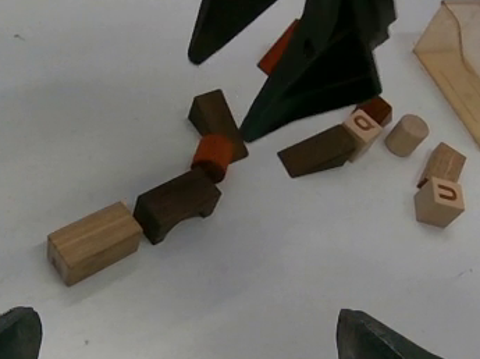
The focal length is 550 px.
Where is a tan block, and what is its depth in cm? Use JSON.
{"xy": [106, 237], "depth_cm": 37.5}
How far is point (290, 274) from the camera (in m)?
0.434
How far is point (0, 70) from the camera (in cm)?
46.0
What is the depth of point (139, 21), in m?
0.534
